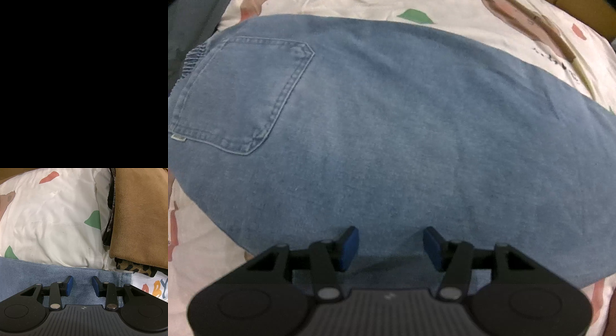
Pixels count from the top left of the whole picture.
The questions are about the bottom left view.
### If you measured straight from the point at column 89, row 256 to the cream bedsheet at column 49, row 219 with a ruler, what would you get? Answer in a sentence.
Taking depth into account, the point at column 89, row 256 and the cream bedsheet at column 49, row 219 are 0.112 m apart.

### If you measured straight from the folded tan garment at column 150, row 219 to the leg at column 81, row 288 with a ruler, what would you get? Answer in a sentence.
Taking depth into account, the folded tan garment at column 150, row 219 and the leg at column 81, row 288 are 0.139 m apart.

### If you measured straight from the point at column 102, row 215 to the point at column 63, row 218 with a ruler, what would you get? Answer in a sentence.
Taking depth into account, the point at column 102, row 215 and the point at column 63, row 218 are 0.076 m apart.

